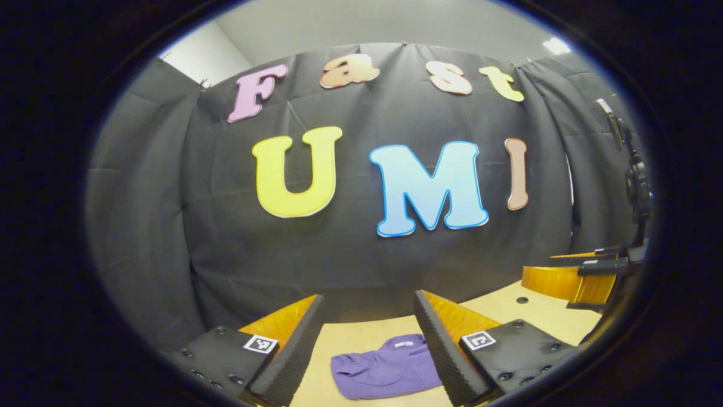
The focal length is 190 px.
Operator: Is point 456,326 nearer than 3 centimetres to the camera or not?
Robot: no
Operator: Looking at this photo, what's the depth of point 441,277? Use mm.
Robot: The depth is 595 millimetres.
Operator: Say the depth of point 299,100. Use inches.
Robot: I'd say 26 inches.
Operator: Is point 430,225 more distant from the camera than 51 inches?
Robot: no
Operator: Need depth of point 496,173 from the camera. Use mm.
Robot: Looks like 570 millimetres.
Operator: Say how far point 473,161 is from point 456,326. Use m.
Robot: Just about 0.66 metres.
